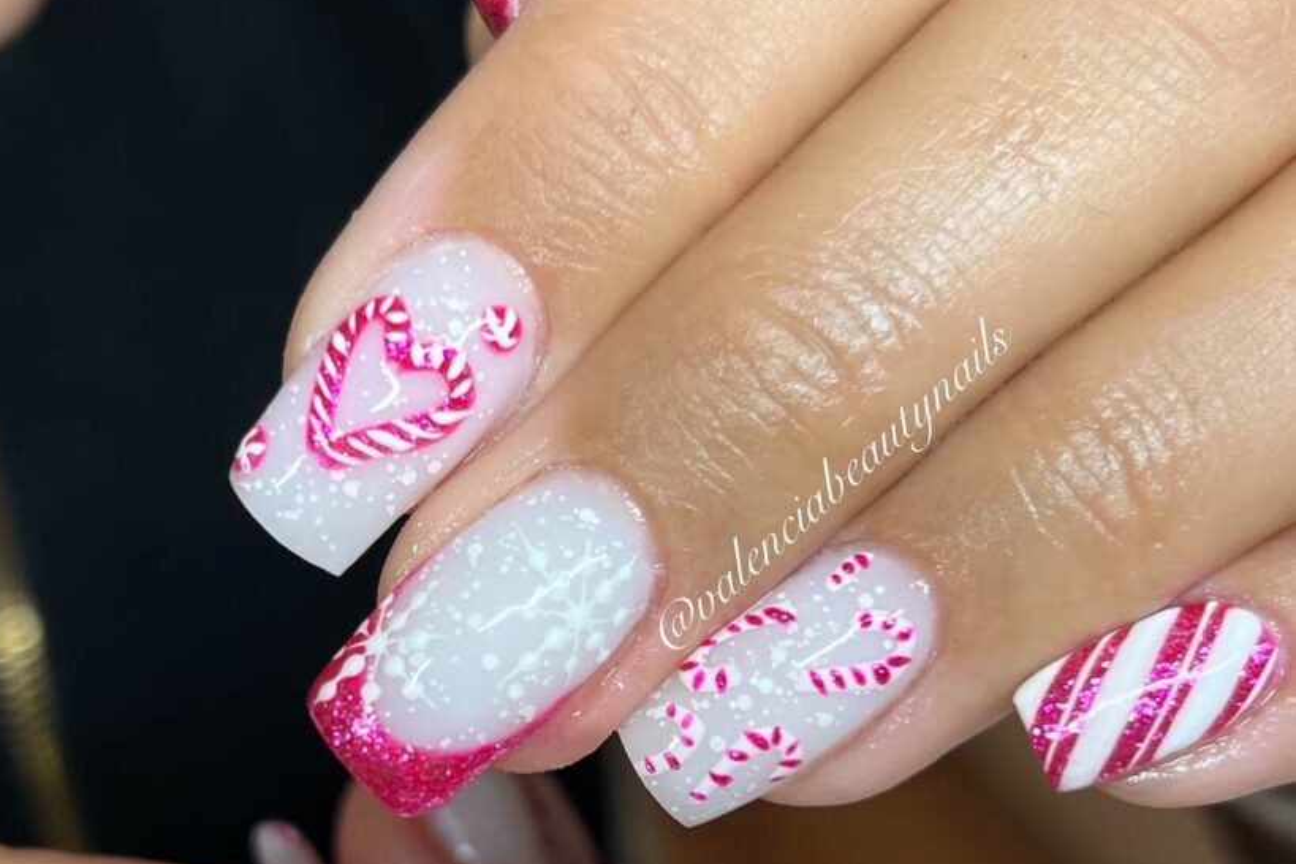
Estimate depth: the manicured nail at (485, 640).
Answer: 106mm
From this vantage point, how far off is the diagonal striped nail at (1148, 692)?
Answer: 110mm
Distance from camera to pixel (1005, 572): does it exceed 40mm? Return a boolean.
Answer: True
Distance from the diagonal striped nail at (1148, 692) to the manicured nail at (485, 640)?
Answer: 32mm
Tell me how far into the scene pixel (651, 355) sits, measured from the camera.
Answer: 105mm
